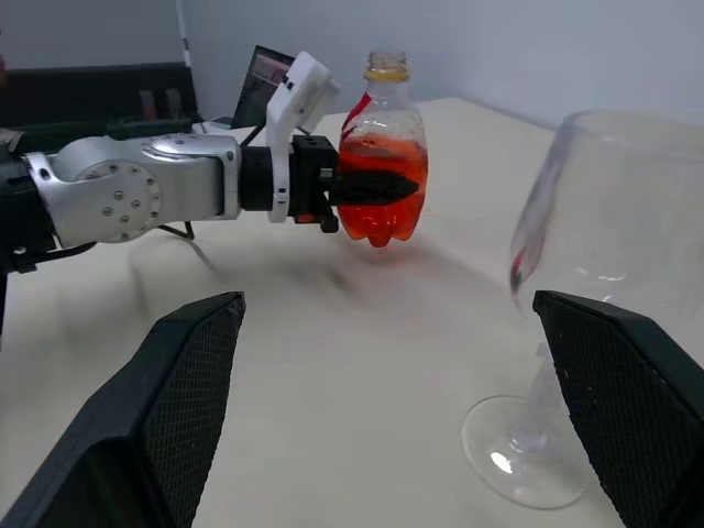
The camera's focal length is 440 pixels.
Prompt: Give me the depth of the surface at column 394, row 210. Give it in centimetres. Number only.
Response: 35.8

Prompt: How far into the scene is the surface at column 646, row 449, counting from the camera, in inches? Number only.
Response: 2.6

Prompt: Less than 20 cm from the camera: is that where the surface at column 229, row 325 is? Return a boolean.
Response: True

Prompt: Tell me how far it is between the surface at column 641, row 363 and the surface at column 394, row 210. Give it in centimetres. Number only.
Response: 29.7

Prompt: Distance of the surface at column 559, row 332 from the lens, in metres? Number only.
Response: 0.093

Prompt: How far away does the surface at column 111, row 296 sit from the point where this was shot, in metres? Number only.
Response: 0.336

